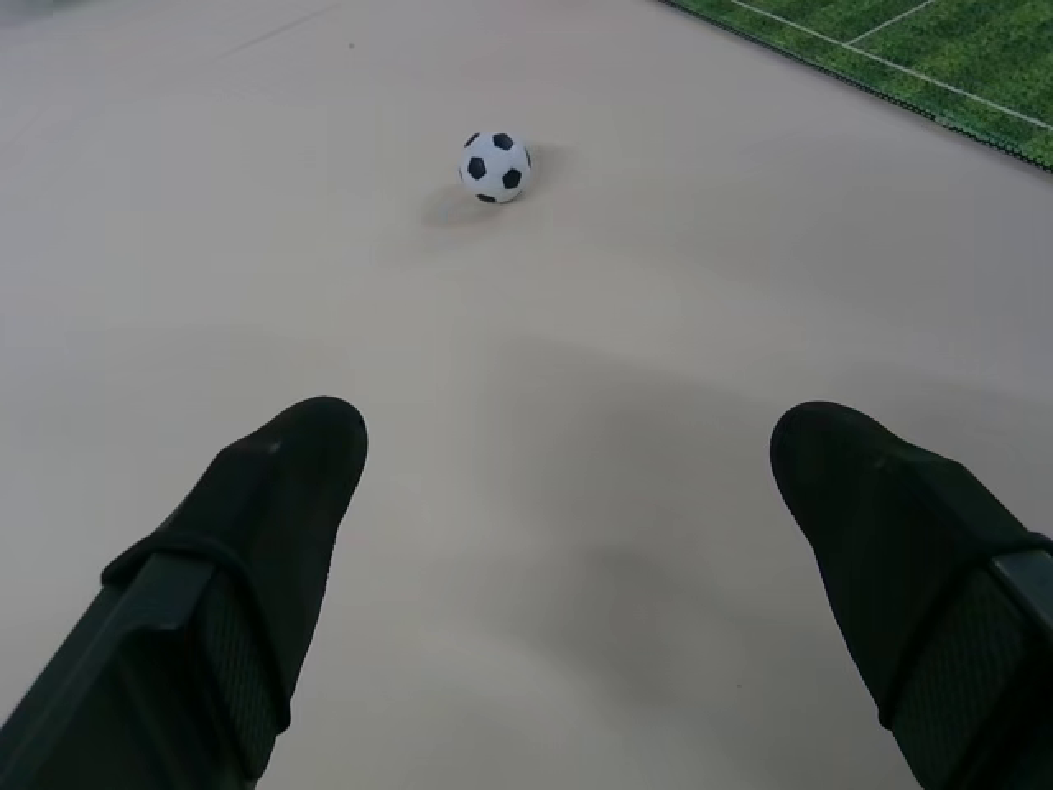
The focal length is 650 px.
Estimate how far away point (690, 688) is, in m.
0.108
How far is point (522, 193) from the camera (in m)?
0.215
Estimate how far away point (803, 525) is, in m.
0.095
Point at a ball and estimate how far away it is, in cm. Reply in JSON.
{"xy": [496, 167], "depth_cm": 21.6}
